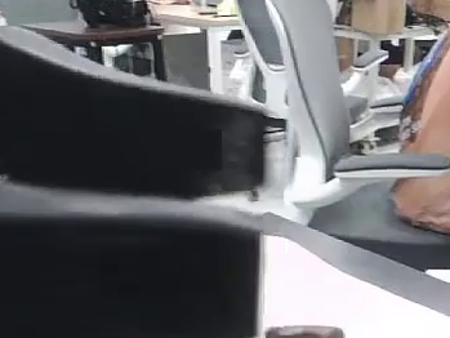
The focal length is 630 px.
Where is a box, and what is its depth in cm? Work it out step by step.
Pixel: (377, 14)
Endpoints: (351, 12), (405, 12)
Size in pixels = 405 - 351 = 54 px
Physical size ≈ 28.0 cm
Distance from the camera = focal length * physical size / size in pixels = 630 * 28.0 / 54 = 326.7 cm
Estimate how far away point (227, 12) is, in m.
3.571
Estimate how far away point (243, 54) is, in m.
2.955
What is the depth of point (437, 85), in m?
1.452
